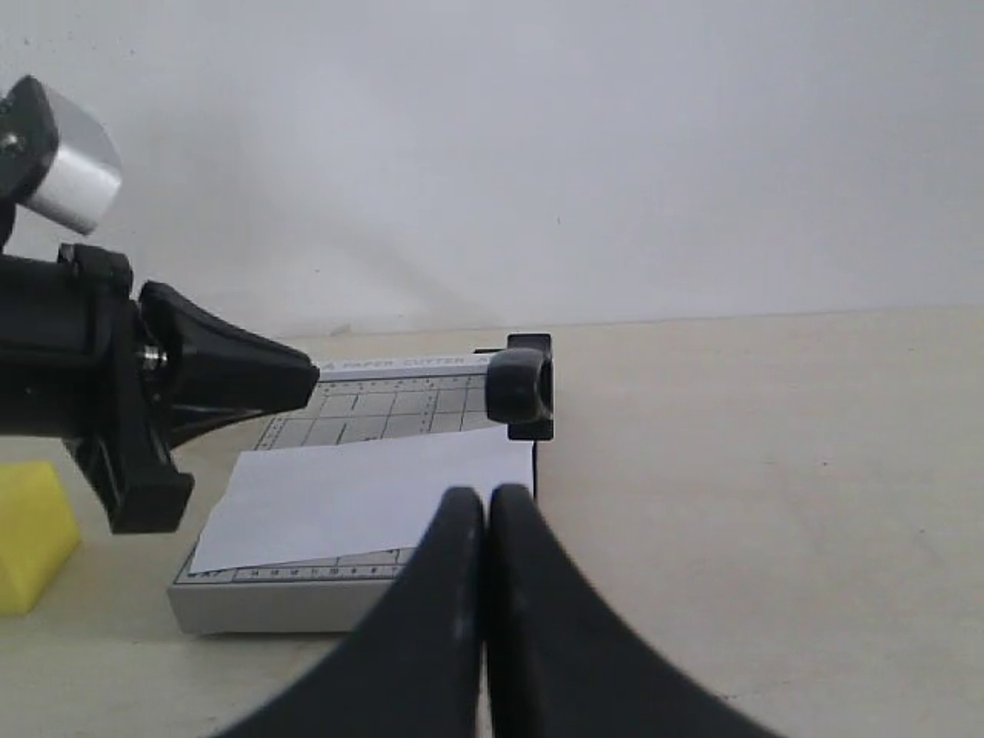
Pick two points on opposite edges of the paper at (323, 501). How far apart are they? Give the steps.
Physical size ~ 18.2 cm
Endpoints: (211, 513), (532, 479)
Size in the image = sqrt((532 - 211)**2 + (513 - 479)**2) = 323 px
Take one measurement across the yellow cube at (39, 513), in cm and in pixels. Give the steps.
Physical size ~ 7.8 cm
Endpoints: (39, 462), (39, 598)
Size in the image = 598 - 462 = 136 px
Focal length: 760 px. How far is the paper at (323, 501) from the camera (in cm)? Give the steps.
Depth = focal length * physical size / size in the image = 760 * 18.2 / 323 = 42.8 cm
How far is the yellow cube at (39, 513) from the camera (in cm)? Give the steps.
Depth = focal length * physical size / size in the image = 760 * 7.8 / 136 = 43.6 cm
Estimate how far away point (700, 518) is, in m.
0.443
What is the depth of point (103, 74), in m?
0.626
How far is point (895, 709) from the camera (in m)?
0.323
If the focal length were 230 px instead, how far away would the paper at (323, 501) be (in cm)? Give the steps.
Depth = focal length * physical size / size in the image = 230 * 18.2 / 323 = 13.0 cm
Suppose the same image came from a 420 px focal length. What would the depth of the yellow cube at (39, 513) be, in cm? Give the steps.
Depth = focal length * physical size / size in the image = 420 * 7.8 / 136 = 24.1 cm
